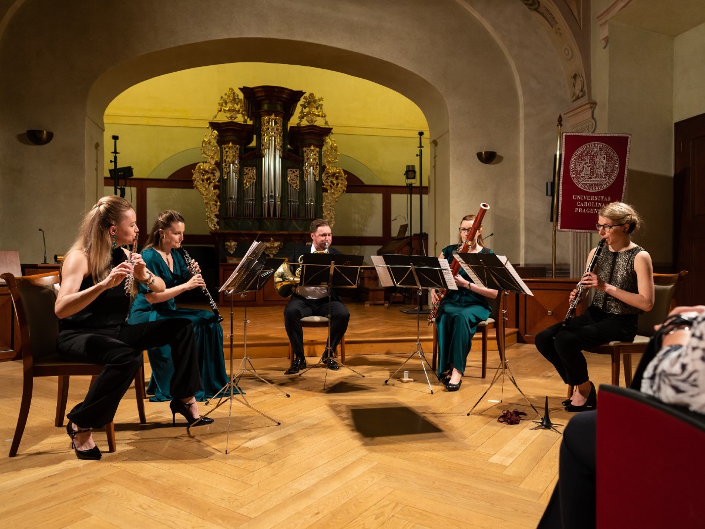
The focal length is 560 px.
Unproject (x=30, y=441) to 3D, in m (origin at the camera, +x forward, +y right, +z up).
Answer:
(2.80, -1.60, -0.88)

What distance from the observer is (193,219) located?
10.2m

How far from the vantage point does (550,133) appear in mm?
6441

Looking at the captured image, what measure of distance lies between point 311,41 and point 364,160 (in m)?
4.85

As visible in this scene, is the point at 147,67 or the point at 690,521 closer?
the point at 690,521

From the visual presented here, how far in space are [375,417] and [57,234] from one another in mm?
4130

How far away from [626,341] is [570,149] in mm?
2877

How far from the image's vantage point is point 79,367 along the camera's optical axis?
261cm

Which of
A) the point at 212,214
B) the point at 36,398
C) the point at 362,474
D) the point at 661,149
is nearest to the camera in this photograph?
the point at 362,474

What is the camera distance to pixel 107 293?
9.30 ft

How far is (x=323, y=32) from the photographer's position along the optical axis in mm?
6168

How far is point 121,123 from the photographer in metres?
10.2

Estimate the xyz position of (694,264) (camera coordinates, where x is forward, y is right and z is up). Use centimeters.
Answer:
(555, 337, 0)

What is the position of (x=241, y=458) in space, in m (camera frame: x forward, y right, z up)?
(2.60, -0.51, -0.89)

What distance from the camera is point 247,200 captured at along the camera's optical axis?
873 cm

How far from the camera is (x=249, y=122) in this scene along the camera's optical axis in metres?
9.44

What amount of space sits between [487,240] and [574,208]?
110 centimetres

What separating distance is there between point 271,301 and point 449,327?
15.3ft

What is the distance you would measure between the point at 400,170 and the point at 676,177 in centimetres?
591

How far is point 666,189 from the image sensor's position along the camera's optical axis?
19.0ft

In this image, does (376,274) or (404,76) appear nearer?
(404,76)

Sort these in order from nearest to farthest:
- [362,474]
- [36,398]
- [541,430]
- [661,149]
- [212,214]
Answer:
[362,474] → [541,430] → [36,398] → [661,149] → [212,214]

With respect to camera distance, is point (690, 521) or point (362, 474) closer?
point (690, 521)
